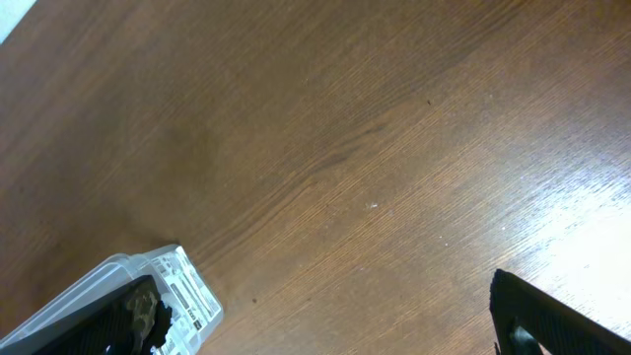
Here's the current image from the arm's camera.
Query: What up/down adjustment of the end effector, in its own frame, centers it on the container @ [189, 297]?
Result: 7.5 in down.
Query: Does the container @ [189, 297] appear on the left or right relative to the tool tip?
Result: Left.
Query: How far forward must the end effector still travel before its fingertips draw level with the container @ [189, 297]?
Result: 7.3 in.
